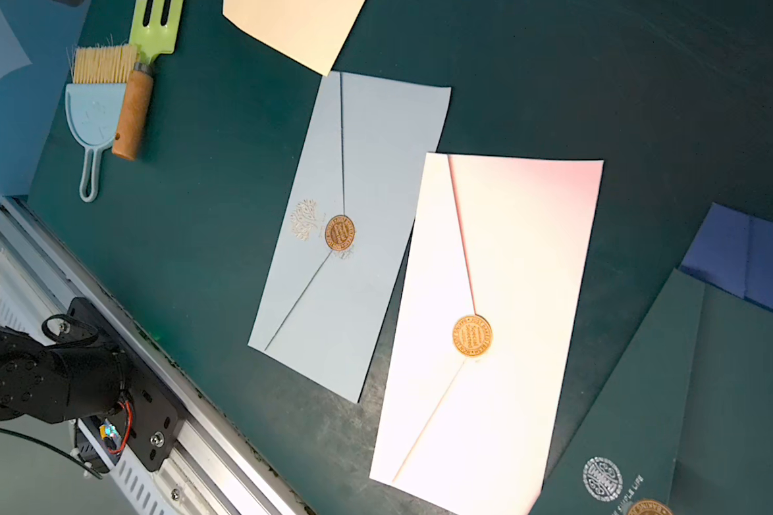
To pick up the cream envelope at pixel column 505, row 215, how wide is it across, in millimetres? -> 109mm.
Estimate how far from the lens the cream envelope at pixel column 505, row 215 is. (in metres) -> 0.29m.
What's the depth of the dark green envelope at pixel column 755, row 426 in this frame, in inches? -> 9in.
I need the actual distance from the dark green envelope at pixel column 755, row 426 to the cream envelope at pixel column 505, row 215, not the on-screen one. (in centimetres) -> 16cm.
